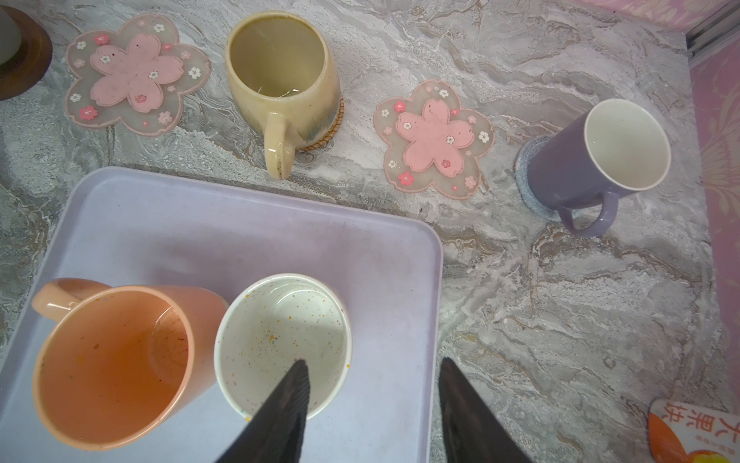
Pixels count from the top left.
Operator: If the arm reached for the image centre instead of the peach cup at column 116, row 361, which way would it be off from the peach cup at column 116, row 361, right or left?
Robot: right
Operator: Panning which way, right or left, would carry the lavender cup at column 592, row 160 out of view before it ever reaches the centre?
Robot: left
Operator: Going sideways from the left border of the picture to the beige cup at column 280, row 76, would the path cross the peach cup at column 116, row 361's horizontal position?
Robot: yes
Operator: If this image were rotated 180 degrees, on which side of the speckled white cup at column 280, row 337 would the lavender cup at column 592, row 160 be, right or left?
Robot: left
